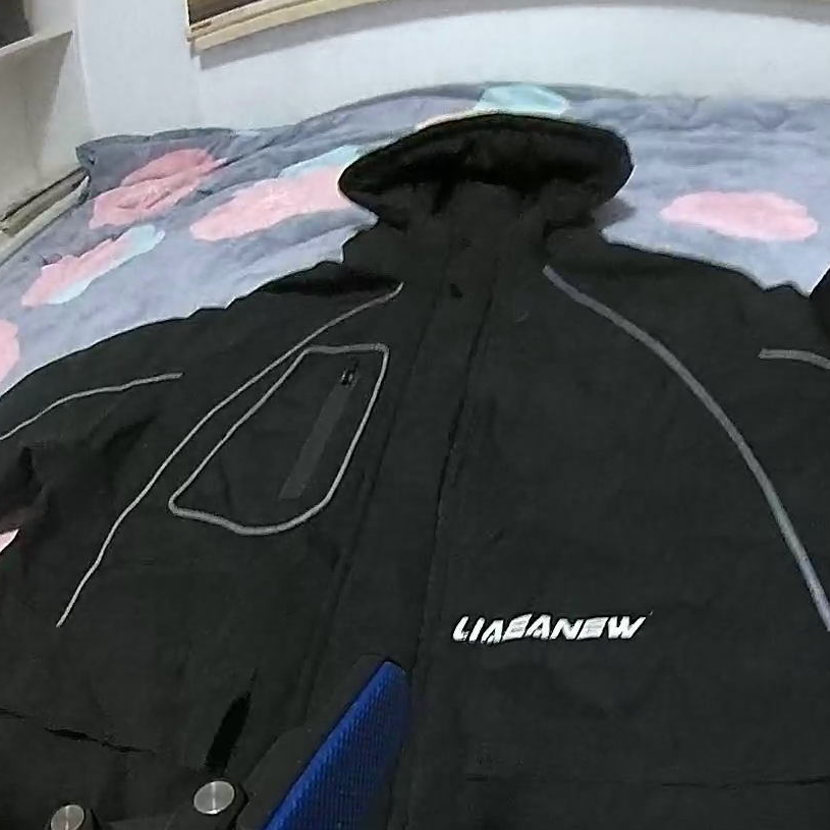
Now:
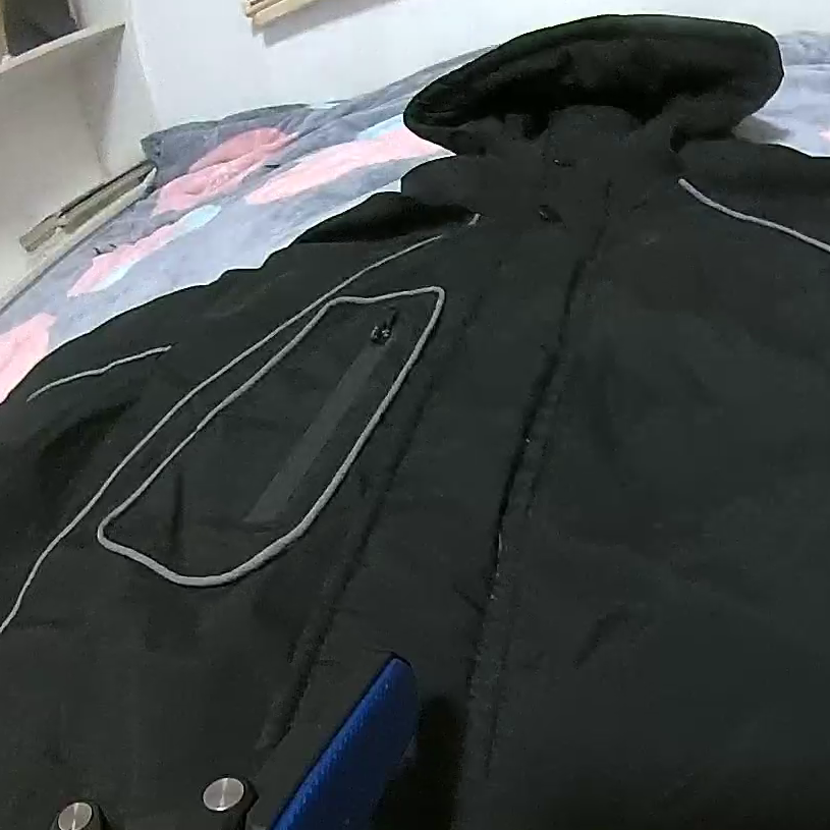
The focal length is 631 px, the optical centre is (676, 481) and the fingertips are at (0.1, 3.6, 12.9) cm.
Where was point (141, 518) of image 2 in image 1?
[200, 493]
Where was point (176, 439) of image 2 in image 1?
[208, 443]
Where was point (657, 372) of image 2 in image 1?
[522, 412]
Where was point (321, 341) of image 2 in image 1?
[303, 378]
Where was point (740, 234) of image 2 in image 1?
[579, 315]
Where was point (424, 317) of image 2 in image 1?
[376, 367]
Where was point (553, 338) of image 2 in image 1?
[462, 388]
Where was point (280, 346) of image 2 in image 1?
[273, 381]
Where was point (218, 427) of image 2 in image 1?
[242, 435]
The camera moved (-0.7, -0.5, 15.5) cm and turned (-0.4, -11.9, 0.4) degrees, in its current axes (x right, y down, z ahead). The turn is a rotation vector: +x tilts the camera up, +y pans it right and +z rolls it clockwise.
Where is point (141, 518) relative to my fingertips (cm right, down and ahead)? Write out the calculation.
In image 1: (200, 493)
Lens distortion: significant, but it mostly cancels in the depth
Corrected for the turn = (200, 493) rotated by (0.4, 11.9, -0.4) degrees = (380, 490)
Disparity in x = 380 - 141 = 239 px
Pixels from centre = 380 - 676 = -296 px
Depth = (focal length * move right - pixels from centre * move ahead) / disparity = (631 * (-0.7) - (-296) * 15.5) / 239 = (-441.7 - (-4588)) / 239 = 4146.3 / 239 = 17.3 cm
Right of the camera: about -20.3 cm
Down from the camera: about 1.4 cm
From the fingertips = (right, down, depth) - fingertips = (-20.3, 1.4, 17.3) - (0.1, 3.6, 12.9) = (-20.4, -2.2, 4.4) cm
Between the fingers? no
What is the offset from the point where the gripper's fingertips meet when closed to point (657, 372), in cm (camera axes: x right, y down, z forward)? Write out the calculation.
In image 1: (522, 412)
Lens distortion: small
Corrected for the turn = (522, 412) rotated by (0.4, 11.9, -0.4) degrees = (655, 410)
Disparity in y = 410 - 372 = 38 px
Pixels from centre = 410 - 481 = -71 px
Depth = (focal length * move down - pixels from centre * move ahead) / disparity = (631 * (-0.5) - (-71) * 15.5) / 38 = (-315.5 - (-1100.5)) / 38 = 785 / 38 = 20.7 cm
Right of the camera = (x - centre x) * depth / focal length = (657 - 676) * 20.7 / 631 = -0.6 cm
Down from the camera = (y - centre y) * depth / focal length = (372 - 481) * 20.7 / 631 = -3.6 cm
From the fingertips = (right, down, depth) - fingertips = (-0.6, -3.6, 20.7) - (0.1, 3.6, 12.9) = (-0.7, -7.2, 7.8) cm
Between the fingers? no
